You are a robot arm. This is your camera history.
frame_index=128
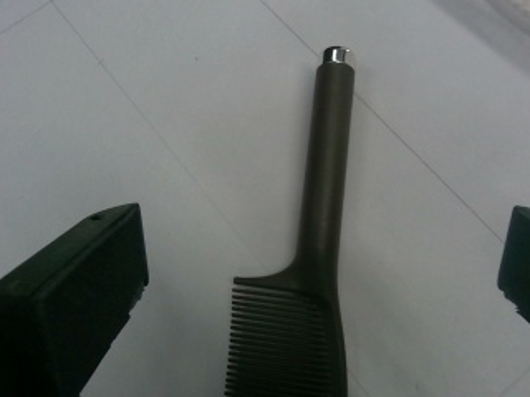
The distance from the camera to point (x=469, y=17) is 7 inches.
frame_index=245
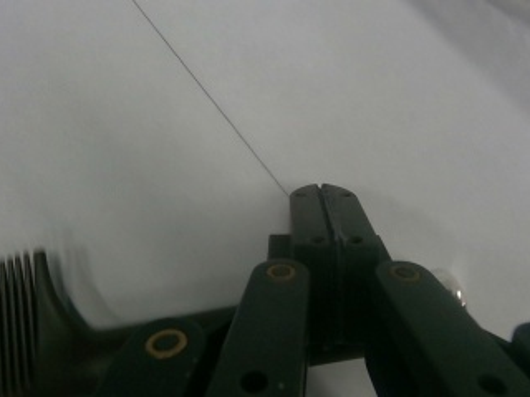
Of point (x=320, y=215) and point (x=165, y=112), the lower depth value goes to point (x=320, y=215).
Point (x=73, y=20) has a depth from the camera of 5 inches.
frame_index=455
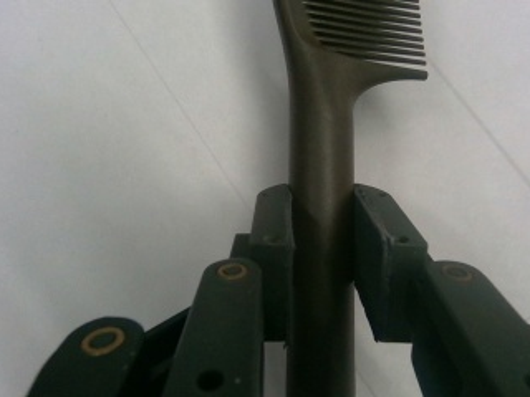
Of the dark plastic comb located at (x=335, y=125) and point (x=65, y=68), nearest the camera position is the dark plastic comb located at (x=335, y=125).
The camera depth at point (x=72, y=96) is 6 inches.
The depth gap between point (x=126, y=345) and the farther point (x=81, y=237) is 3 inches.
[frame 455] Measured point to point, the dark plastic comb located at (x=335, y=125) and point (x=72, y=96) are 4 inches apart.
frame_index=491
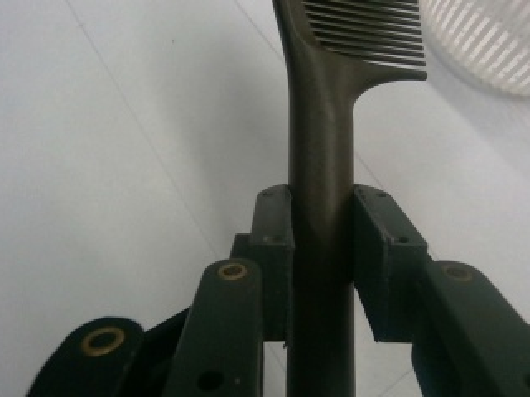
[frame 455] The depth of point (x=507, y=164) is 5 inches.
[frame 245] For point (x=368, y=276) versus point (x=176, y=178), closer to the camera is point (x=368, y=276).
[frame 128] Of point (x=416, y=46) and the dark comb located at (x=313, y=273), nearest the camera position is the dark comb located at (x=313, y=273).
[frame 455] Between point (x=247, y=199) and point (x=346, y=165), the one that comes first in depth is point (x=346, y=165).
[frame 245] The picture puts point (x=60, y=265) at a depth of 5 inches.
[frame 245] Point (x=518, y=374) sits 2 inches from the camera.
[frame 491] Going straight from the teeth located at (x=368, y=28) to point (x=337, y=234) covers 2 inches.
